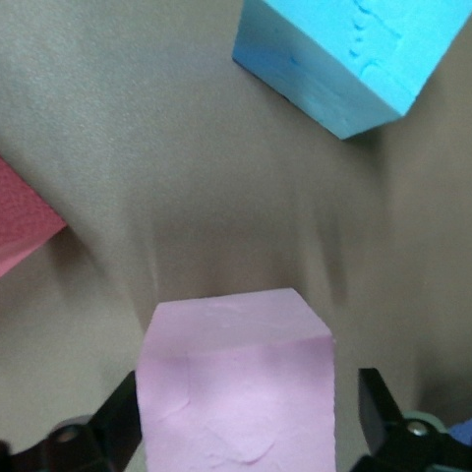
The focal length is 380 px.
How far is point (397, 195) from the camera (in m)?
0.19
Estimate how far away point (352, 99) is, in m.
0.13
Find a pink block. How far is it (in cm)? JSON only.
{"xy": [235, 381], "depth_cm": 11.7}
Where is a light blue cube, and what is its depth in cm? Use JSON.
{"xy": [351, 61], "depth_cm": 11.4}
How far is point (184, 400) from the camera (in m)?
0.11
